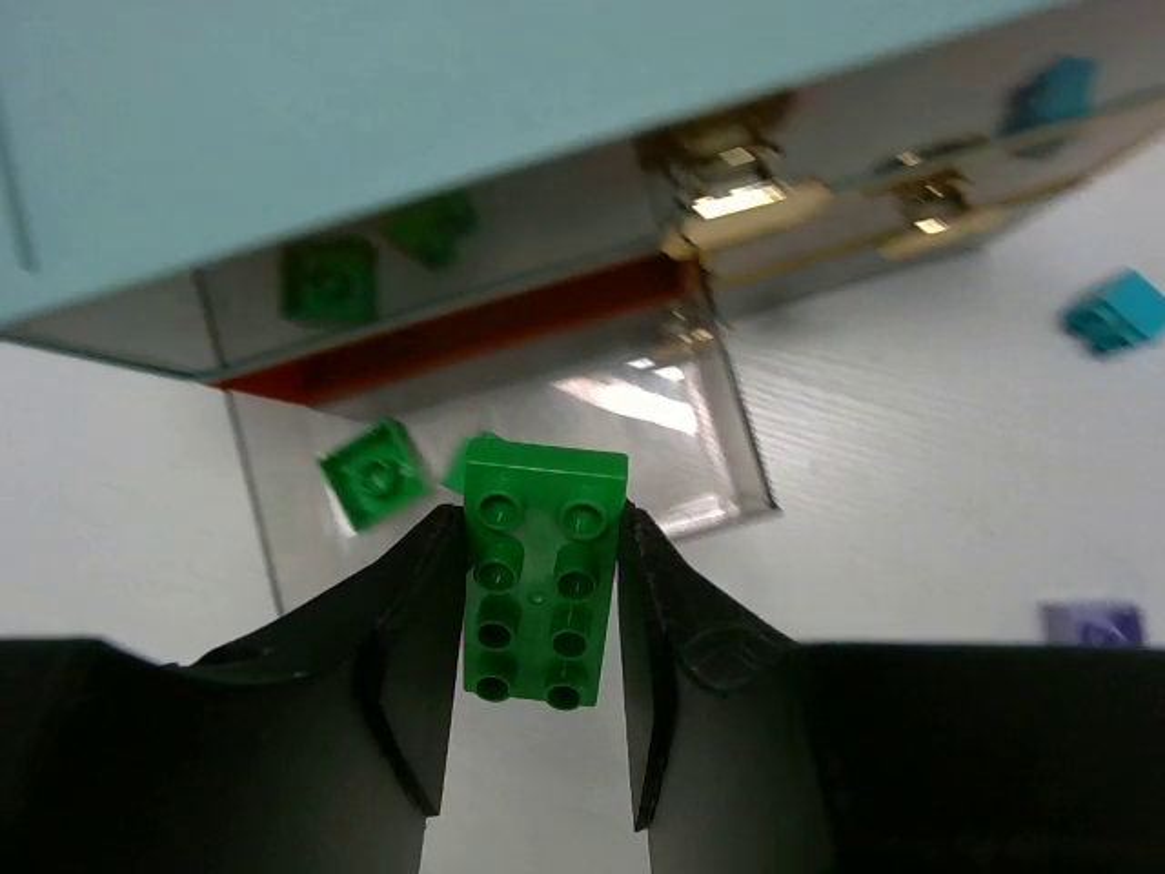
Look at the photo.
Please check if the small green cube located at column 374, row 474's width goes beyond 0.06 m. no
Depth of the small green cube located at column 374, row 474 from the viewer? Round it. roughly 0.27 m
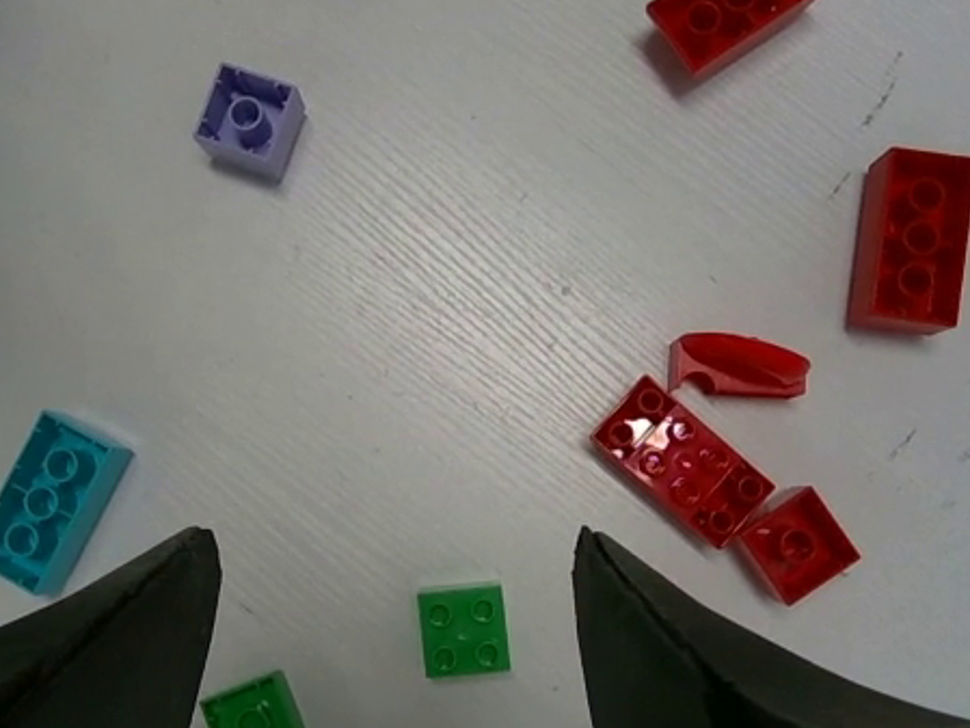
Depth of the small red lego located at column 917, row 195 from the viewer? Round it. roughly 0.31 m
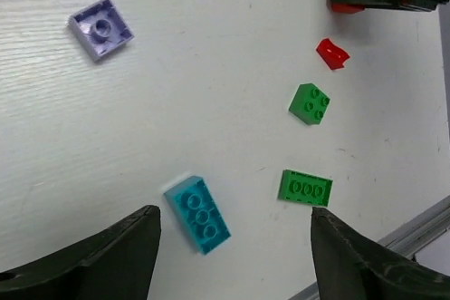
Depth of the red lego located at column 332, row 55 from the viewer? Round it. roughly 0.39 m
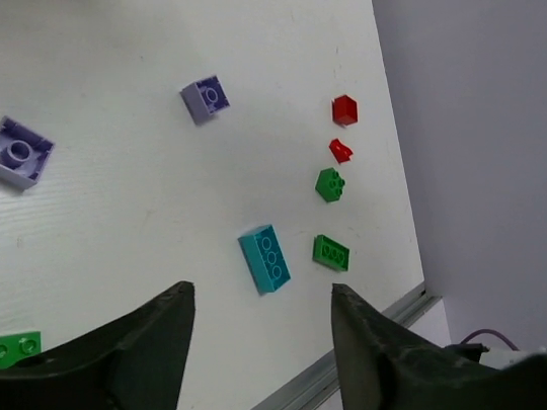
Depth of the red lego located at column 344, row 106 from the viewer? Round it. roughly 0.56 m
